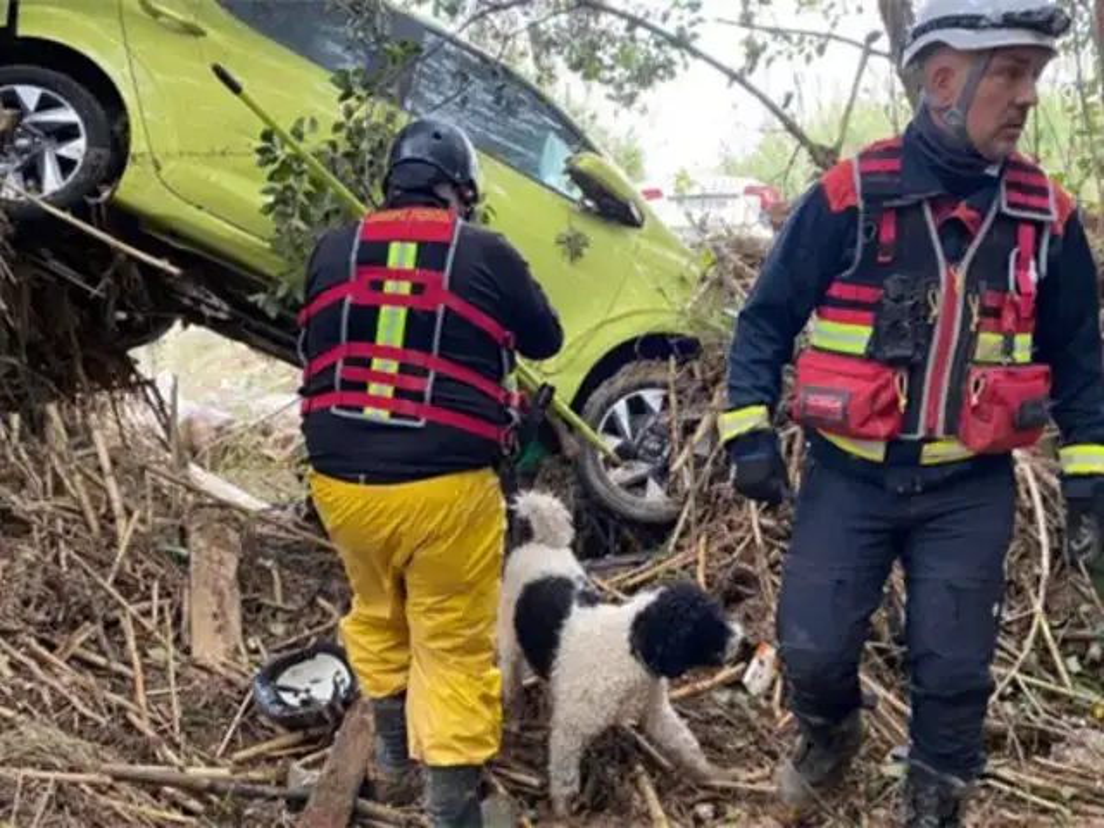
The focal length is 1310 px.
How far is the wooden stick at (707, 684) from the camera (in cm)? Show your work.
Edge pixels: (671, 698), (744, 669)
Physical span ≈ 28.4 cm
Apparent span = √((744 − 671)² + (698 − 669)²) = 79 px
Distance = focal length × physical span ÷ apparent span = 1310 × 28.4 ÷ 79 = 470.9 cm
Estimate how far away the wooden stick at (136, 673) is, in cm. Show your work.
Edge pixels: (126, 612), (145, 720)
Physical span ≈ 39.5 cm
Apparent span = √((145 − 126)² + (720 − 612)²) = 110 px
Distance = focal length × physical span ÷ apparent span = 1310 × 39.5 ÷ 110 = 470.4 cm
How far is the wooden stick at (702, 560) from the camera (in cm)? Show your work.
Edge pixels: (702, 533), (700, 587)
Physical span ≈ 22.0 cm
Apparent span = √((702 − 700)² + (587 − 533)²) = 54 px
Distance = focal length × physical span ÷ apparent span = 1310 × 22.0 ÷ 54 = 533.7 cm
